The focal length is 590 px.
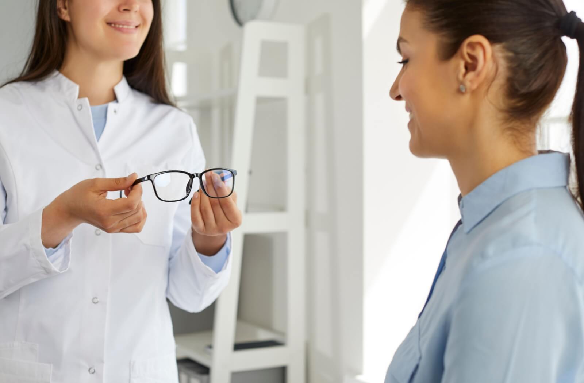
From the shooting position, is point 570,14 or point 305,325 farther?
point 305,325

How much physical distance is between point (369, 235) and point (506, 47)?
139 cm

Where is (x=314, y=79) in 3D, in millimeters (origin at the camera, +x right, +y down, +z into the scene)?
(88, -444, 2346)

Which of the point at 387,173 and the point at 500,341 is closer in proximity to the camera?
the point at 500,341

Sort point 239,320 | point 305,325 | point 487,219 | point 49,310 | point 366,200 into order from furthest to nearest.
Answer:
point 239,320
point 305,325
point 366,200
point 49,310
point 487,219

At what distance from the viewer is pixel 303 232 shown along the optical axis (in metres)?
2.36

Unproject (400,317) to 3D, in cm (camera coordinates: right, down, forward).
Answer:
(40, 46, 218)

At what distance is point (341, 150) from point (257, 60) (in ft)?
1.53

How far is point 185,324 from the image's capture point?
9.38 feet

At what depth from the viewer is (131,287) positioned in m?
1.22

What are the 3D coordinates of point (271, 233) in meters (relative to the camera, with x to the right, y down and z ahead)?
(-0.10, 0.20, 2.73)

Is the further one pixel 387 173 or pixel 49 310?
pixel 387 173

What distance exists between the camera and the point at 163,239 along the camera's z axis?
4.17 ft

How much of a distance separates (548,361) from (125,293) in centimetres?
85

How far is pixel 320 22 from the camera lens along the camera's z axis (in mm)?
2248

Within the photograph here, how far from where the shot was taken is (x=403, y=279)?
2170 millimetres

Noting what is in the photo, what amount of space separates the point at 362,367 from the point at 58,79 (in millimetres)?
1451

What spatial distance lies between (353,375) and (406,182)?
728 mm

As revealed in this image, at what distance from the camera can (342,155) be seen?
222 centimetres

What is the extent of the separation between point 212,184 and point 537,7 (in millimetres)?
626

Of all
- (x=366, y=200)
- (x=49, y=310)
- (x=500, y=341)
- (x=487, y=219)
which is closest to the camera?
(x=500, y=341)

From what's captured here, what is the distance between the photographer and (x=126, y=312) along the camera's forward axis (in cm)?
121

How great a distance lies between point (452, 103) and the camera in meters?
0.78
